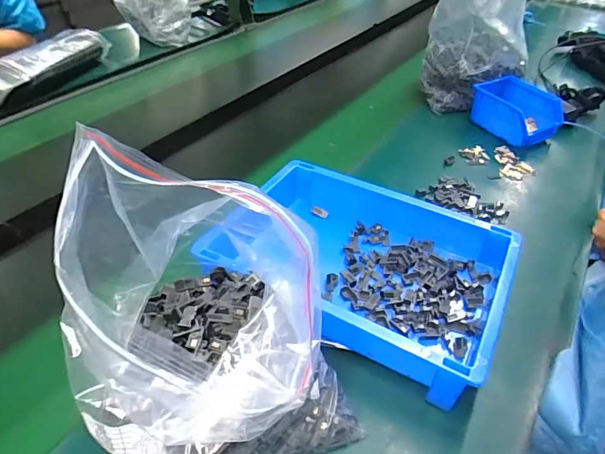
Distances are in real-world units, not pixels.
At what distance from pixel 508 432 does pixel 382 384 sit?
0.394 feet

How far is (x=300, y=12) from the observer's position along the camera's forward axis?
1459 mm

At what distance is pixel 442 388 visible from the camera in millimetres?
374

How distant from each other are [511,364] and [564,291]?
0.465 ft

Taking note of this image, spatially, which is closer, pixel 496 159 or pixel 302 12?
pixel 496 159

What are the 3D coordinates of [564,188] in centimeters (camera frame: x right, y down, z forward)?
(43.3, -6.4, 67.2)

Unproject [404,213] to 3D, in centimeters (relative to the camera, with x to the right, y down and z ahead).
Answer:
(13.8, -1.8, 56.4)

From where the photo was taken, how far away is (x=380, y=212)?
57.8 cm

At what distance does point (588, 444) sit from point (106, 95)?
106.9cm

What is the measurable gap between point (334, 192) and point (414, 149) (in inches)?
8.87

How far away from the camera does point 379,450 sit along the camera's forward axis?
37.2 centimetres

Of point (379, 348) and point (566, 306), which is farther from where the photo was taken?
point (566, 306)

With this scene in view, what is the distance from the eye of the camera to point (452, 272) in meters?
0.494

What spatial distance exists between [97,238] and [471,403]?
0.354 meters

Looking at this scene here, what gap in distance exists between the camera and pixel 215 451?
0.966ft

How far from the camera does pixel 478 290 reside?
0.476m

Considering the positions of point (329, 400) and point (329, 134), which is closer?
point (329, 400)

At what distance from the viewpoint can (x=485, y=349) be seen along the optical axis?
0.367m

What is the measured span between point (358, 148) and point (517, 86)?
0.341 metres

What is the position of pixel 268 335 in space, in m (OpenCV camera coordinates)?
(-0.025, 0.082, 0.328)

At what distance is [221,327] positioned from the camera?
346 mm

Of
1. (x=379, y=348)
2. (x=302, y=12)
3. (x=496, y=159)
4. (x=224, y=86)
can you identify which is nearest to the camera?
(x=379, y=348)

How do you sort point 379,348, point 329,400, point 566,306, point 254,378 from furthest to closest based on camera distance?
1. point 566,306
2. point 379,348
3. point 329,400
4. point 254,378
